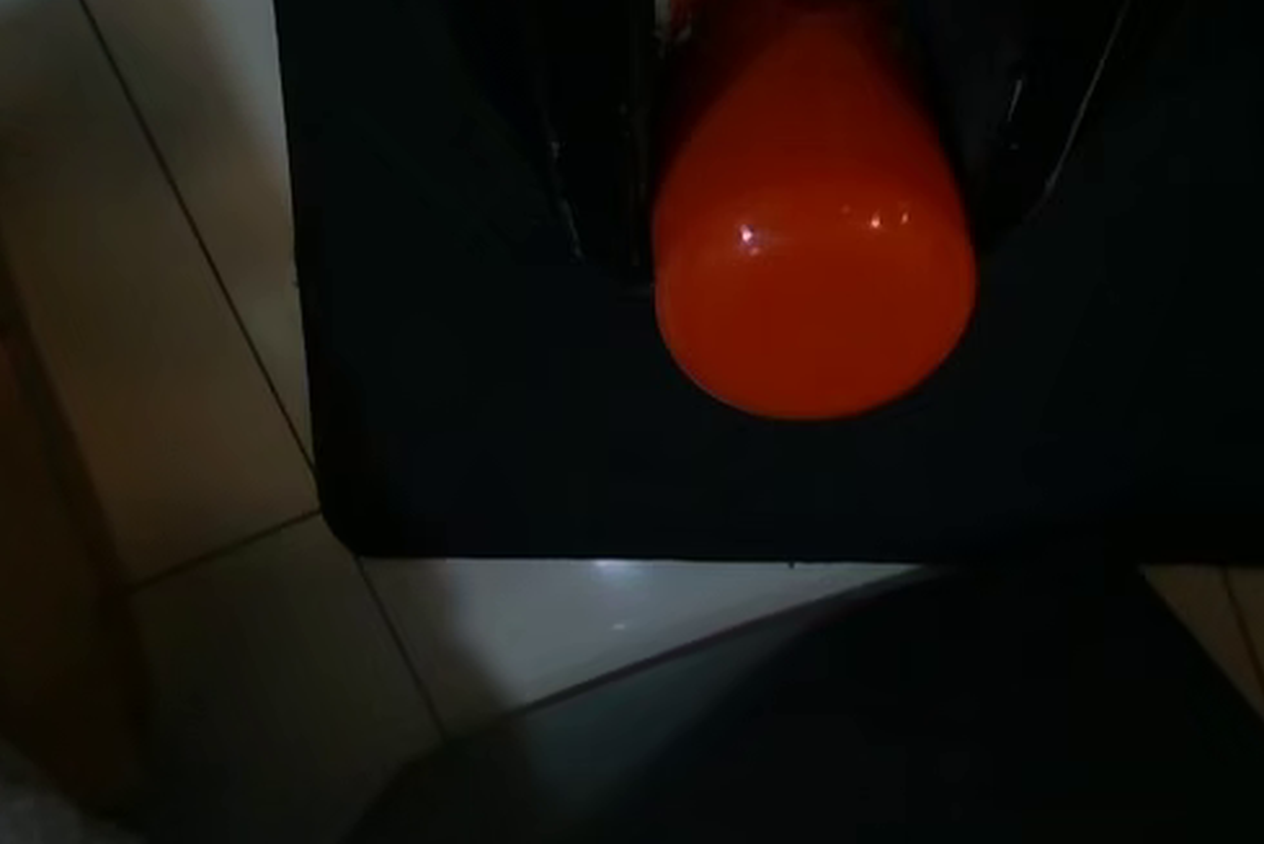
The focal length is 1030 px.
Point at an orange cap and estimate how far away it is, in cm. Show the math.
Pixel: (808, 223)
Opposite edges: (657, 206), (959, 194)
Apparent span = sqrt((959 - 657)**2 + (206 - 194)**2) = 302 px
Real span ~ 2.2 cm
Distance = focal length * real span / apparent span = 1030 * 2.2 / 302 = 7.5 cm
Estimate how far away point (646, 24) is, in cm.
6.7
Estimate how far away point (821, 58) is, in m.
0.078
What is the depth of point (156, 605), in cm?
80.3
